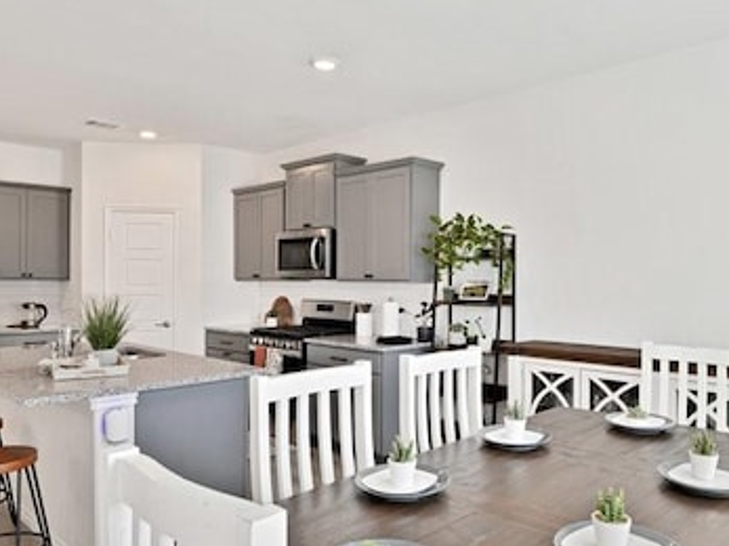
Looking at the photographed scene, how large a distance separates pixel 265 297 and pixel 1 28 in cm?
350

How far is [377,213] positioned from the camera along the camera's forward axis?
16.0 feet

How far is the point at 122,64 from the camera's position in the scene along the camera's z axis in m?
4.02

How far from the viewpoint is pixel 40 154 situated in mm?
6547

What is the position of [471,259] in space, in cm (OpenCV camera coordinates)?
(76, -9, 414)

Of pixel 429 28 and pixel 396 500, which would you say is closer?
pixel 396 500

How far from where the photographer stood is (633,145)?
11.7 feet

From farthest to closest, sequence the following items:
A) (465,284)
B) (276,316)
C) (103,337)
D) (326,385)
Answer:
(276,316)
(465,284)
(103,337)
(326,385)

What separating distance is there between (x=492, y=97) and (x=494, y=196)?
0.72 metres

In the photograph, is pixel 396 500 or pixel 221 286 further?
pixel 221 286

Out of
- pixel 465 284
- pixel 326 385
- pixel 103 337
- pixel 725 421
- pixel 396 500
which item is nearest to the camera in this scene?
pixel 396 500

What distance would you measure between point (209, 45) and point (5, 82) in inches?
68.6

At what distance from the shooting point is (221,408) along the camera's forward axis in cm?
315

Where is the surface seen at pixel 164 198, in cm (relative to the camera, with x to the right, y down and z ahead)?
(-196, -74, 635)

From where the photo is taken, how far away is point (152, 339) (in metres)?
6.21

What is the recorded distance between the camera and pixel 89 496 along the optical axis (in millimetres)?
2774

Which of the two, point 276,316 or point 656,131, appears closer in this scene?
point 656,131

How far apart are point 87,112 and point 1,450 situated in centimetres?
311

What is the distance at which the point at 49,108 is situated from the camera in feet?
16.6

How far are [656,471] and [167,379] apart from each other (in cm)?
207

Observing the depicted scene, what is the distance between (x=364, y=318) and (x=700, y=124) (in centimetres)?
265

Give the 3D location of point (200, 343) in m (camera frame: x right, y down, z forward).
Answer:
(-1.61, 0.72, 6.28)

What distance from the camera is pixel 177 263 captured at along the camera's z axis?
6.31 m
